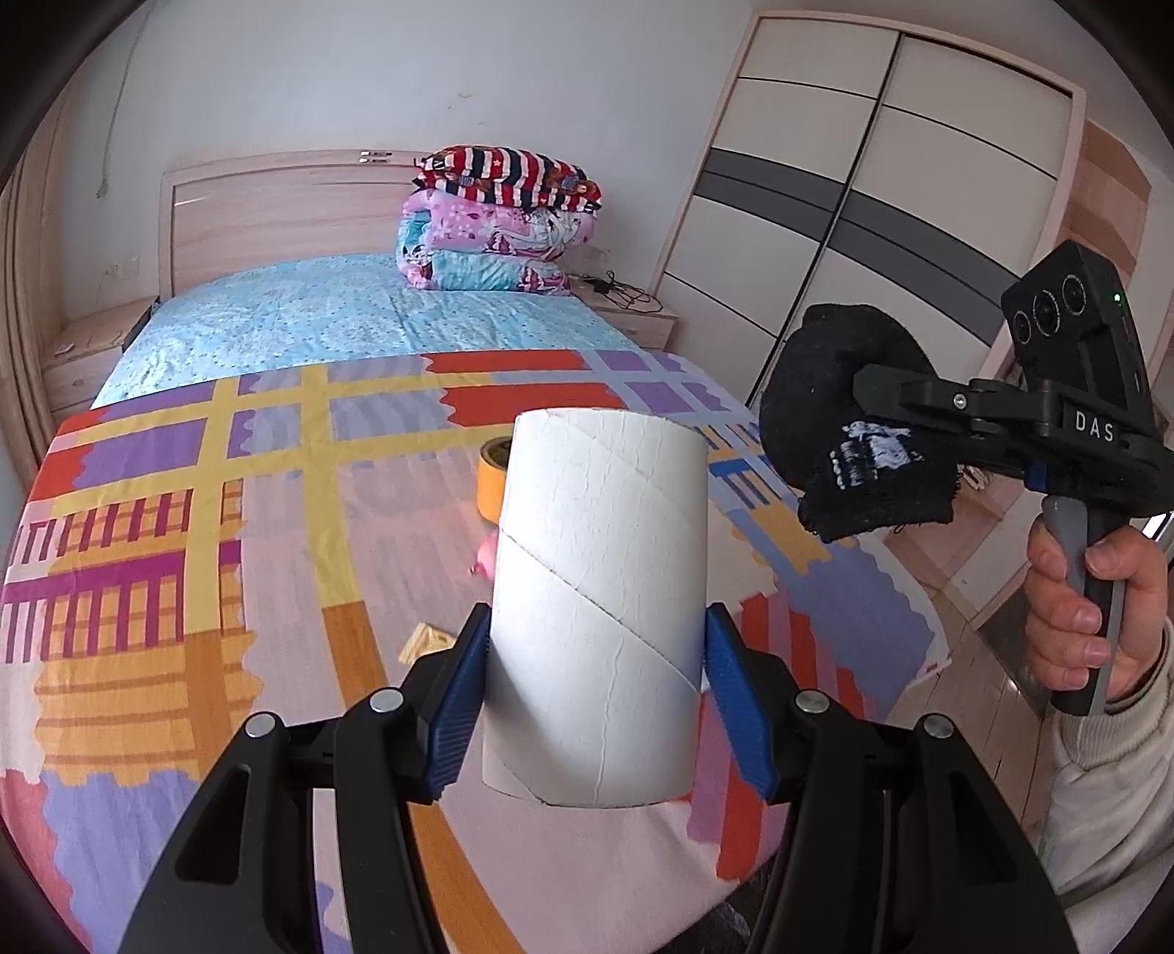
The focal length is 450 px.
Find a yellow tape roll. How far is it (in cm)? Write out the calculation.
Pixel: (495, 455)
Edges: (485, 519), (496, 439)
Size in the image = √((496 - 485)² + (519 - 439)²) = 81 px
Physical size ≈ 5.1 cm
Depth = focal length · physical size / size in the image = 450 · 5.1 / 81 = 28.3 cm
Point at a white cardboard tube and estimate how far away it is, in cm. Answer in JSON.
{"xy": [596, 630], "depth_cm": 9.5}
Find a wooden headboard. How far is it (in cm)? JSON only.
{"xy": [299, 213], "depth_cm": 114.6}
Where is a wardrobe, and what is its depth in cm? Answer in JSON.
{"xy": [890, 166], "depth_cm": 111.7}
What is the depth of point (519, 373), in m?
0.436
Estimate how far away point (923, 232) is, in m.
1.126
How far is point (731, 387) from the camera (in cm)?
203.4
